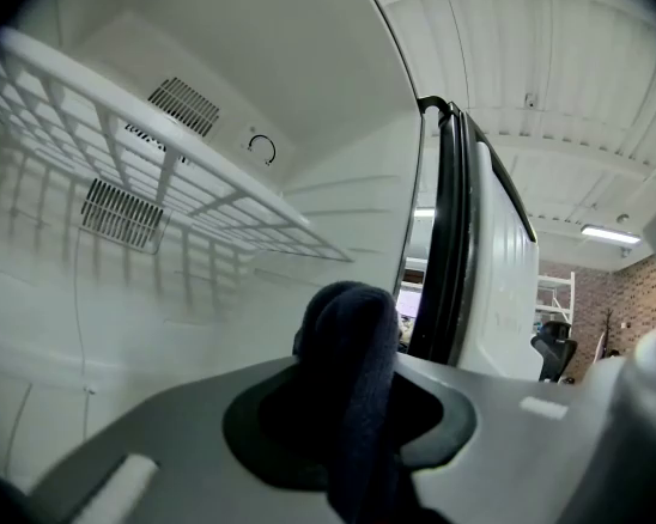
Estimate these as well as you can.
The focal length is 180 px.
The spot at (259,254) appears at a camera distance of 9.7 in.
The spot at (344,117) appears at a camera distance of 8.2 in.
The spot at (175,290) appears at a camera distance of 7.2 in.
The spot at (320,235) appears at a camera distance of 4.8 in.
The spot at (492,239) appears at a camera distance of 5.1 in.
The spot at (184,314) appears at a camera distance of 7.6 in.
